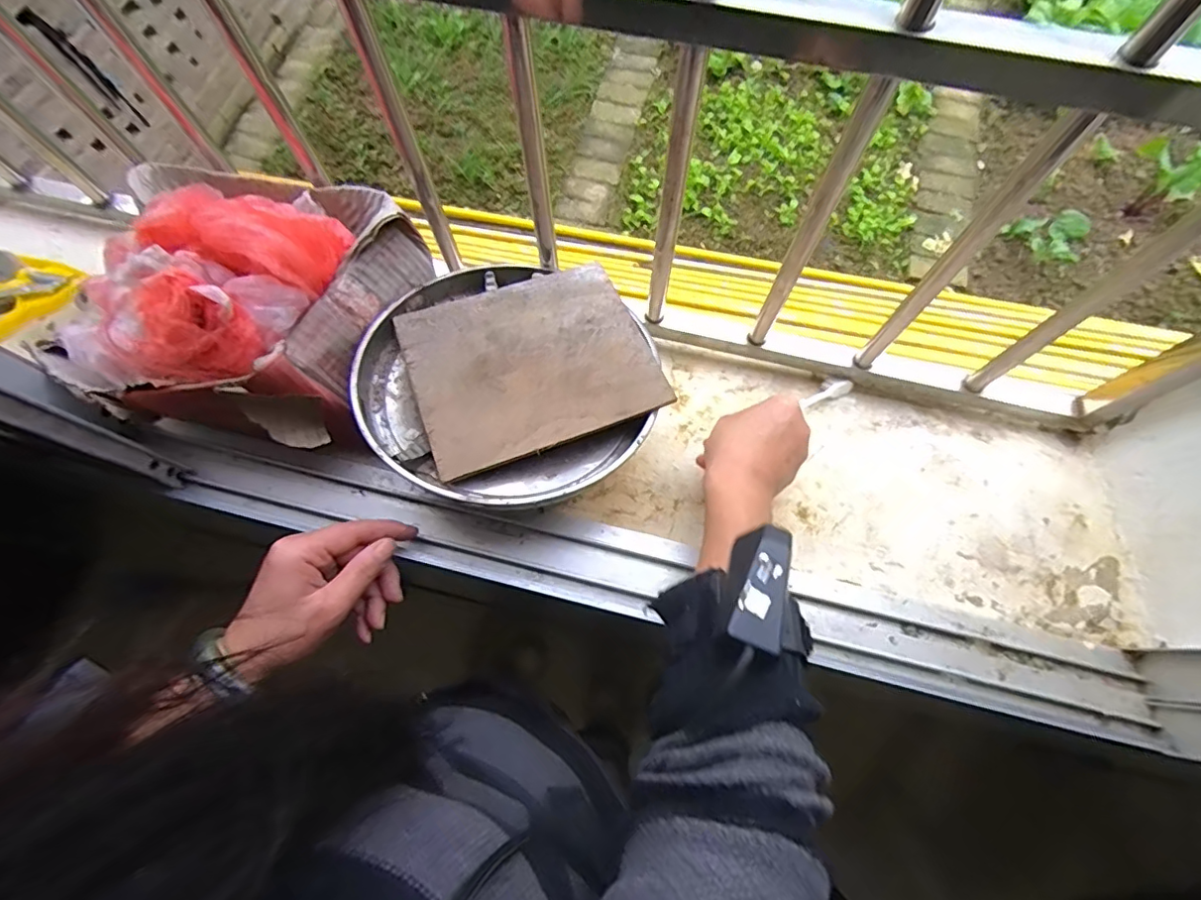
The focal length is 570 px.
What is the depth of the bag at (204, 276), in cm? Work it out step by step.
Edge pixels: (57, 337), (353, 237)
Real span: about 22.7 cm
Apparent span = sqrt((353 - 57)^2 + (337 - 237)^2) = 312 px
Distance = focal length * real span / apparent span = 570 * 22.7 / 312 = 41.5 cm
